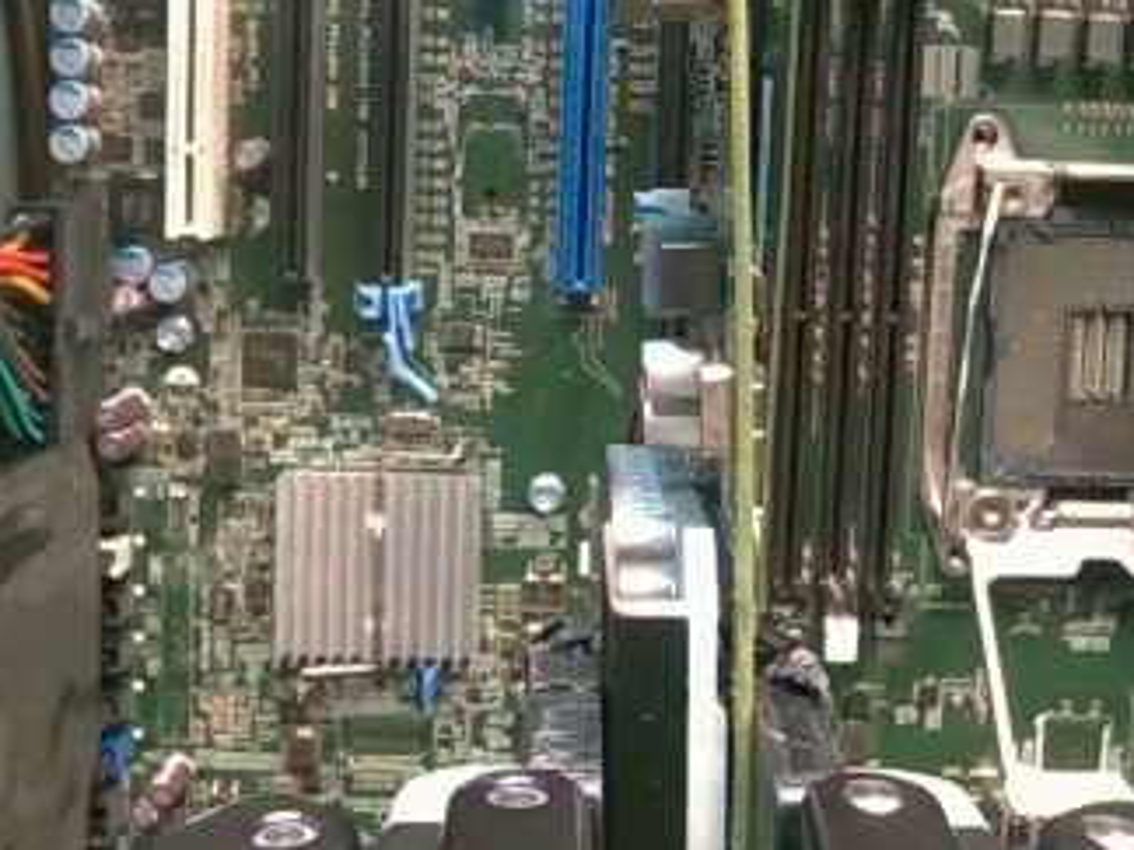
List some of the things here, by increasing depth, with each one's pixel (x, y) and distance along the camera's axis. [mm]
- black ram slot: [670, 148], 298 mm
- silver heatsink: [369, 568], 303 mm

